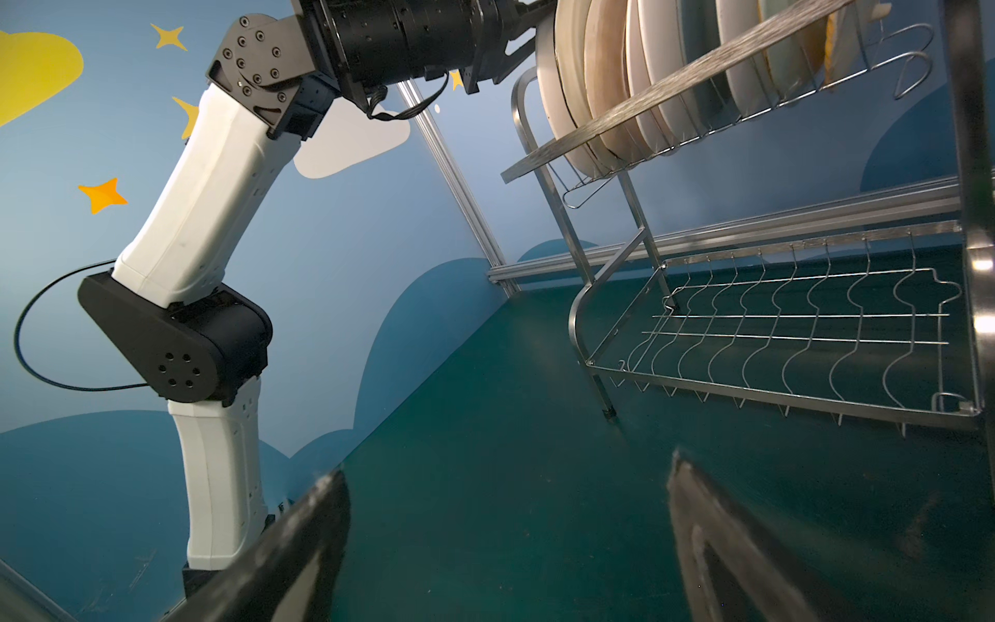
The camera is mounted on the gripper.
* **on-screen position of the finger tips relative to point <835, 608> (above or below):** Above.
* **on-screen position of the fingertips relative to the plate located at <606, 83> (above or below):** Below.
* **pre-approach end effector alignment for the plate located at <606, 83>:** 92 millimeters right / 97 millimeters up.
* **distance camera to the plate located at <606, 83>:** 290 millimeters.
